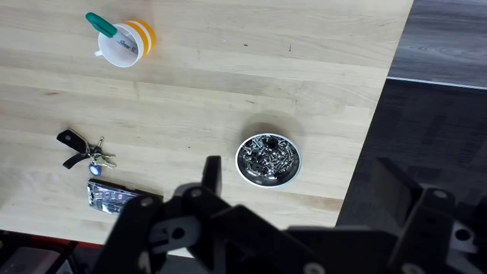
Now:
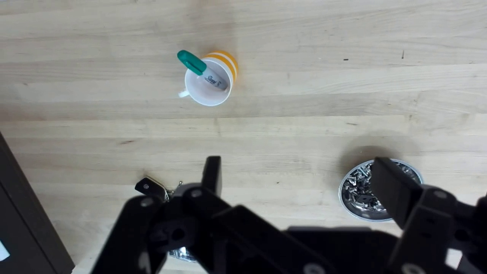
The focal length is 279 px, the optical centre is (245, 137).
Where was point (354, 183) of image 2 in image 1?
[249, 153]
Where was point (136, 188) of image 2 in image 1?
[58, 138]
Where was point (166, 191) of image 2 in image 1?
[88, 144]
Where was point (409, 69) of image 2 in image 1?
[295, 61]
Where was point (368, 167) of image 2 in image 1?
[260, 140]
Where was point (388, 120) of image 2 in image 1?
[279, 102]
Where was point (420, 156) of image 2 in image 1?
[303, 136]
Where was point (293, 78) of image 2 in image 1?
[202, 54]
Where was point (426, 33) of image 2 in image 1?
[307, 33]
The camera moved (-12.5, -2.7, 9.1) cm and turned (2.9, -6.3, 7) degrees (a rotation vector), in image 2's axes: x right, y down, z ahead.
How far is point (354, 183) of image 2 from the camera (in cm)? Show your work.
Same point in image 1: (249, 153)
Lens distortion: small
With the camera's turn undone = (249, 153) rotated by (-2.9, 6.3, -7) degrees = (283, 165)
Disparity in x = 283 - 354 = -71 px
Pixels from centre = 283 - 245 = 38 px
Depth = (focal length × move right - pixels from centre × move ahead) / disparity = (279 × (-12.5) - 38 × 9.1) / (-71) = (-3487.5 - 345.8) / (-71) = -3833.3 / (-71) = 54.0 cm
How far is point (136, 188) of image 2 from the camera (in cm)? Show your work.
Same point in image 1: (58, 138)
Lens distortion: small
With the camera's turn undone = (58, 138) rotated by (-2.9, 6.3, -7) degrees = (101, 171)
Disparity in x = 101 - 136 = -35 px
Pixels from centre = 101 - 245 = -144 px
Depth = (focal length × move right - pixels from centre × move ahead) / disparity = (279 × (-12.5) - (-144) × 9.1) / (-35) = (-3487.5 - (-1310.4)) / (-35) = -2177.1 / (-35) = 62.2 cm
